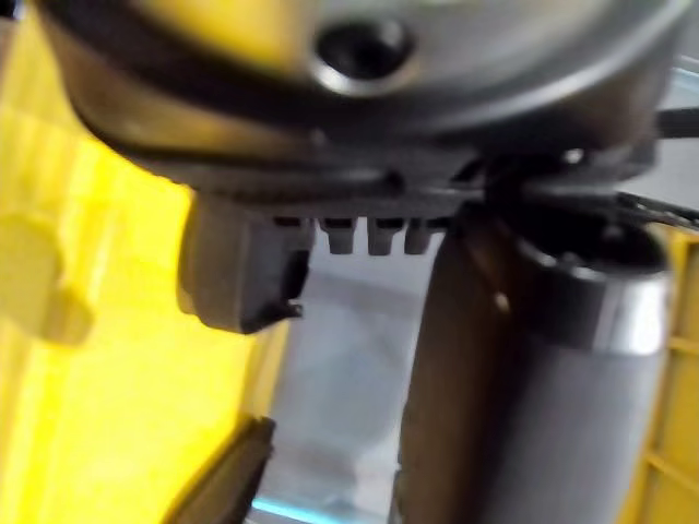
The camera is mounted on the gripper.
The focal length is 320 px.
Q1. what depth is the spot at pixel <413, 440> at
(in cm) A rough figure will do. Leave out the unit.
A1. 8

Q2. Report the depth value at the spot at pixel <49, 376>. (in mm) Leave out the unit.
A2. 138

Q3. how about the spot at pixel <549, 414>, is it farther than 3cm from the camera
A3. Yes.

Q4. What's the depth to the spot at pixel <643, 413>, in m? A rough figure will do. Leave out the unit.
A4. 0.05

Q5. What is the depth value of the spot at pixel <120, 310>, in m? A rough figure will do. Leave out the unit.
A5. 0.17

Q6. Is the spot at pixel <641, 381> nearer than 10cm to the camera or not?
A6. Yes.

